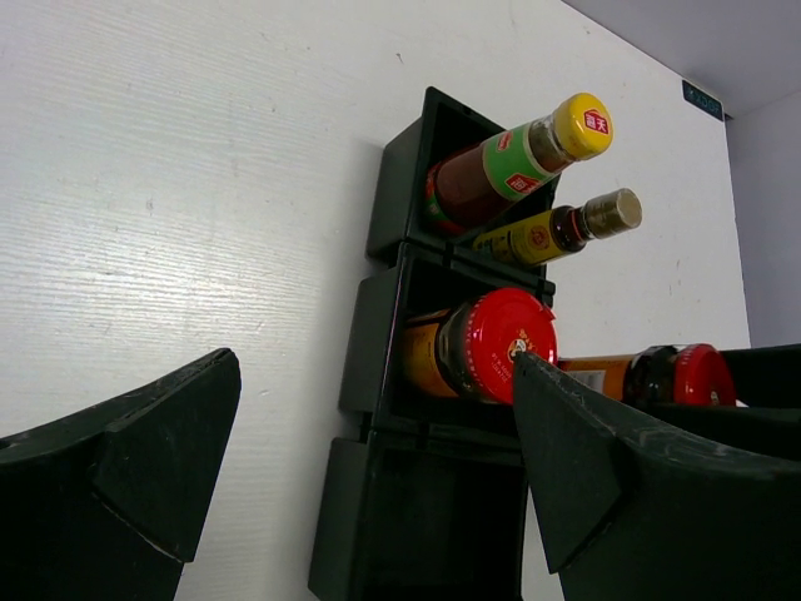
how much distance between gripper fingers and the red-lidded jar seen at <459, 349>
about 12.5 cm
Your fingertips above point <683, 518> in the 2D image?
yes
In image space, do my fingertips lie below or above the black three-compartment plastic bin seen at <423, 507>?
above
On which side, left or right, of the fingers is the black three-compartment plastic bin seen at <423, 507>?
right
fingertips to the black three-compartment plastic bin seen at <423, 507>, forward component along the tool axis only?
about 3.9 cm
